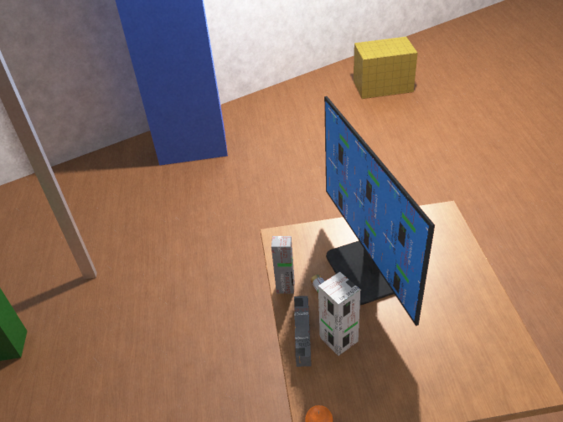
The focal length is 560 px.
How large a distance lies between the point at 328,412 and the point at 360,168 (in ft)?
1.93

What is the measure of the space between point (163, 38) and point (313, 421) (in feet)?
7.00

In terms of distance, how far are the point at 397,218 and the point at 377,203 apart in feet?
0.33

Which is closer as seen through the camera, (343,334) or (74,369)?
(343,334)

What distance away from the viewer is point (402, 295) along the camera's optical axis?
4.570 feet

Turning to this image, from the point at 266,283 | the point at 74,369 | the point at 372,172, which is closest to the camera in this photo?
the point at 372,172

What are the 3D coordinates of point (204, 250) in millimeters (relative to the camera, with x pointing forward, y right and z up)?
(2762, -378, -195)

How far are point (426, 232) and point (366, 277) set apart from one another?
1.468ft

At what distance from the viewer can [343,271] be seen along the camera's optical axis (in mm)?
1612

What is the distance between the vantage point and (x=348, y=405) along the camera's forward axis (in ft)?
4.33

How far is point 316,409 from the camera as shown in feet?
4.14

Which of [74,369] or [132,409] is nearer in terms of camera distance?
[132,409]

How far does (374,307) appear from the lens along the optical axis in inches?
59.98

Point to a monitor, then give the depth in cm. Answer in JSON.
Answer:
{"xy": [374, 220], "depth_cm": 143.0}

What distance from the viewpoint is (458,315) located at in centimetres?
148.7

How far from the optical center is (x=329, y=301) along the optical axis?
51.54 inches

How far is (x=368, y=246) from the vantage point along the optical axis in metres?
1.53

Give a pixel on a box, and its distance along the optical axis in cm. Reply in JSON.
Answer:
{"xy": [338, 312], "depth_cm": 130.1}

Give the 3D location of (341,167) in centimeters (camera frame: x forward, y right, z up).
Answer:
(155.7, 16.6, 12.2)
